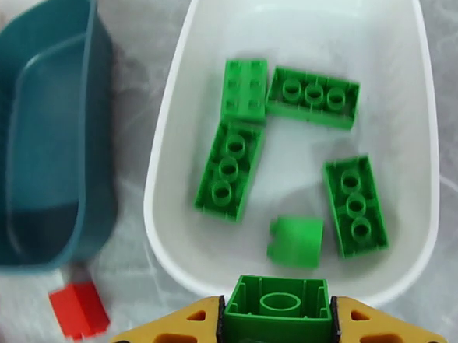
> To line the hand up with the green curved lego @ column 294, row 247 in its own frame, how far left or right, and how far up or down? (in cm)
right by 0.9 cm, down by 5.6 cm
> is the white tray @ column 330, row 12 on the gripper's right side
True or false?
true
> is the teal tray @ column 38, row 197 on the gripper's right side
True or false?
false
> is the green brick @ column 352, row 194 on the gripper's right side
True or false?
true
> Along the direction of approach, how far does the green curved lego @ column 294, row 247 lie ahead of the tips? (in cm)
about 8.7 cm
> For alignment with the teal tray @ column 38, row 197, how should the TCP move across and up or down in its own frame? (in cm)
left by 21.8 cm, down by 6.2 cm
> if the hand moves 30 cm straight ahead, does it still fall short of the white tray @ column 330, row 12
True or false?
false
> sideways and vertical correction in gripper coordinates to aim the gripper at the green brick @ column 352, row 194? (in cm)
right by 4.8 cm, down by 3.6 cm
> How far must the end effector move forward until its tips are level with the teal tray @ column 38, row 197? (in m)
about 0.134 m
